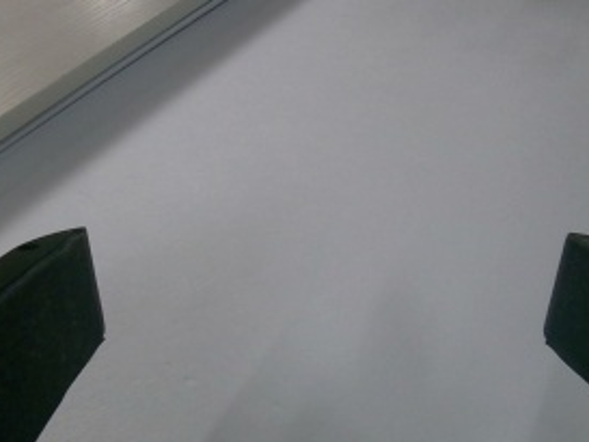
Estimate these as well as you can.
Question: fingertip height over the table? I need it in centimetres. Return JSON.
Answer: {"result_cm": 4.8}

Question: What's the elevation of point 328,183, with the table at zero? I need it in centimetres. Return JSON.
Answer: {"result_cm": 0.0}

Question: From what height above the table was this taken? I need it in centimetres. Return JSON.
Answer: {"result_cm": 14.0}

